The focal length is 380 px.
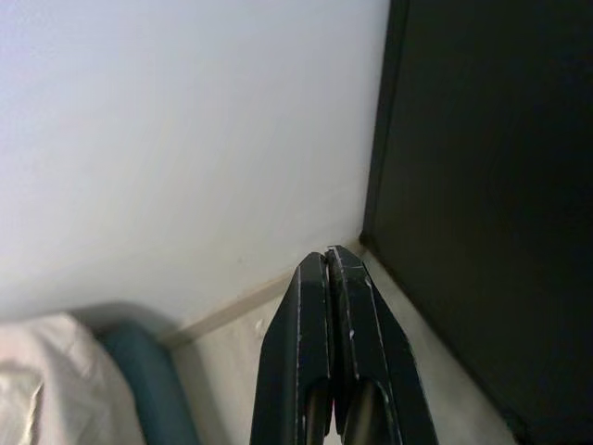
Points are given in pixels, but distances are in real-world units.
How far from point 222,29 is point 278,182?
0.27m

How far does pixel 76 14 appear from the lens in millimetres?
335

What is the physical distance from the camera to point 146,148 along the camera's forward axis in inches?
18.29

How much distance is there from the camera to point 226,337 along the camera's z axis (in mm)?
885

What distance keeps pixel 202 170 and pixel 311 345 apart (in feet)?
1.61

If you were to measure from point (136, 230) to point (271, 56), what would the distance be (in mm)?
306

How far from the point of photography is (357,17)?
0.47 metres

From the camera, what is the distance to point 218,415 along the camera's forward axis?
79.7 centimetres

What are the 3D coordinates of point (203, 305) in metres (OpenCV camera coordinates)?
(-0.211, 0.170, 0.806)

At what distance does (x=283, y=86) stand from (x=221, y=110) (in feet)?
0.28

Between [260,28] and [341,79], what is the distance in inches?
5.86

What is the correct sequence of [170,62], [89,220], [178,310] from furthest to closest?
[178,310]
[89,220]
[170,62]

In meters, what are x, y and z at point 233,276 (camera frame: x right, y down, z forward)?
(-0.142, 0.107, 0.780)

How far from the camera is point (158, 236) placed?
0.58 meters

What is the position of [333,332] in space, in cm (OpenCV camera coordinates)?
(0.6, 2.1, 7.6)

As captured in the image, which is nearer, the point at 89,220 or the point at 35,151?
the point at 35,151

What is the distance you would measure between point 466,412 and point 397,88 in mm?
677

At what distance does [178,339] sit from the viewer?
2.782 feet

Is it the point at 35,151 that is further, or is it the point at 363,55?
the point at 363,55

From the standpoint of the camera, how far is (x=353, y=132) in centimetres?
62.8

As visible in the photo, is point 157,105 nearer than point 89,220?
Yes

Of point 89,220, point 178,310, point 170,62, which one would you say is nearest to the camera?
point 170,62

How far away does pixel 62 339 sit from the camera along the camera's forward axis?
506 mm
